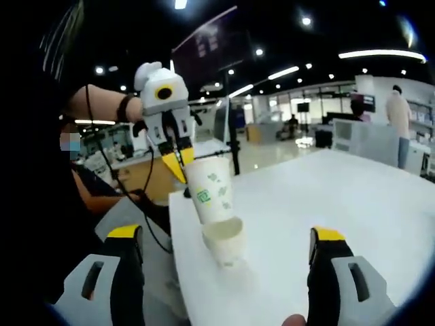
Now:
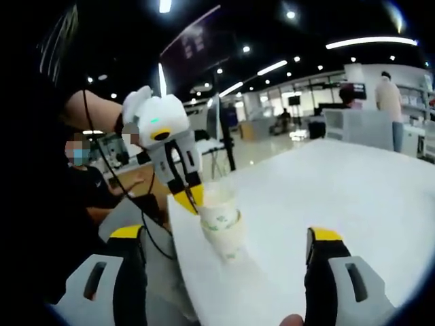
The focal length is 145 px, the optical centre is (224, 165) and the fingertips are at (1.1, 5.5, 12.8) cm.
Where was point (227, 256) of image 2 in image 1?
[225, 264]
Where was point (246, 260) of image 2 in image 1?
[244, 268]
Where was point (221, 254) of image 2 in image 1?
[219, 261]
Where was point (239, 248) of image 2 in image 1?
[238, 257]
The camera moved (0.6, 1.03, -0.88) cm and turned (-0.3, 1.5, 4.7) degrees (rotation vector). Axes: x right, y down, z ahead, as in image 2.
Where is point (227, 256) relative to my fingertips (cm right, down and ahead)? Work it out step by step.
In image 1: (225, 264)
Lens distortion: too large to triangulate
Depth by eye: about 24.1 cm
Right of the camera: about 0.6 cm
Down from the camera: about 17.6 cm
From the fingertips = (right, down, depth) - fingertips = (0.6, 17.6, 24.1) - (1.1, 5.5, 12.8) = (-0.5, 12.1, 11.3) cm
If I closed now, would that point be between the fingertips? no
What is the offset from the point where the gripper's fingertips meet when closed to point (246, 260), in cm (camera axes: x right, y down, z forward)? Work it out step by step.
In image 1: (244, 268)
Lens distortion: too large to triangulate
Depth by eye: about 24.9 cm
Right of the camera: about 4.5 cm
Down from the camera: about 19.5 cm
From the fingertips = (right, down, depth) - fingertips = (4.5, 19.5, 24.9) - (1.1, 5.5, 12.8) = (3.4, 14.0, 12.1) cm
If I closed now, would that point be between the fingertips? no
